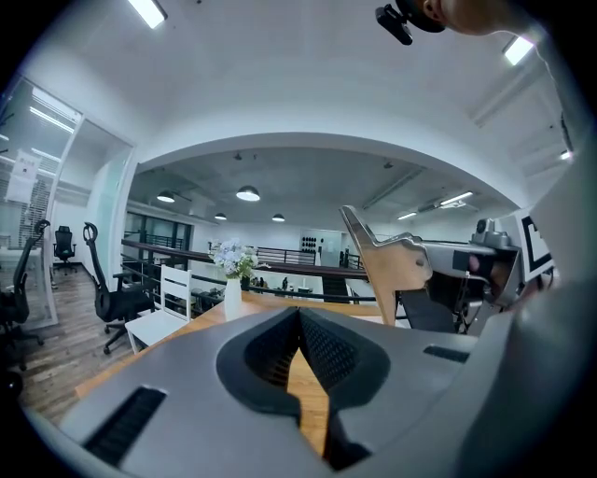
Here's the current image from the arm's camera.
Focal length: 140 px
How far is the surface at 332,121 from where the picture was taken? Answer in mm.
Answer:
1081 mm
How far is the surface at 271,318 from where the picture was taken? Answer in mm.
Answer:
84 mm
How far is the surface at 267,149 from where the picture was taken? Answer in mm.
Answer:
2902 mm
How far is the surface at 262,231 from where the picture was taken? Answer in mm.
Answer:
6584 mm
